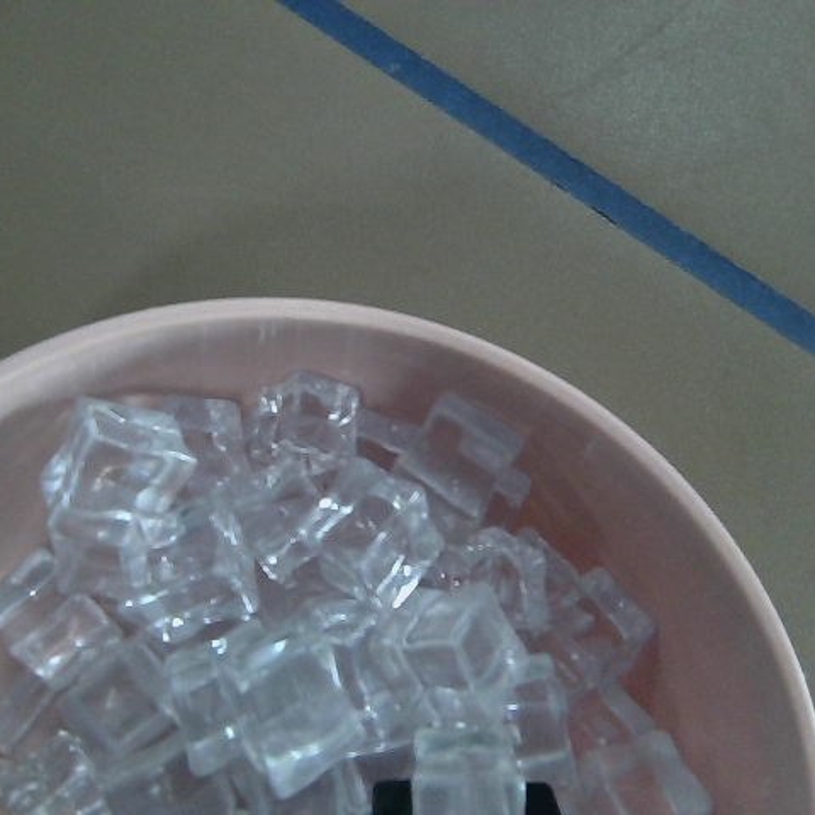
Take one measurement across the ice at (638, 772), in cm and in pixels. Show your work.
Physical size ≈ 2.4 cm
Edges: (581, 772), (690, 772)
Apparent size = 690 − 581 = 109 px
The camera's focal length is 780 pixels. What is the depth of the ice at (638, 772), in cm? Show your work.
Depth = focal length × physical size / apparent size = 780 × 2.4 / 109 = 17.2 cm
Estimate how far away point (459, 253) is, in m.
0.237
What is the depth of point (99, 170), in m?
0.235
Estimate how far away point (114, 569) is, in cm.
17.3
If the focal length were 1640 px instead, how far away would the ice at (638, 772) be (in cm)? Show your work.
Depth = focal length × physical size / apparent size = 1640 × 2.4 / 109 = 36.1 cm
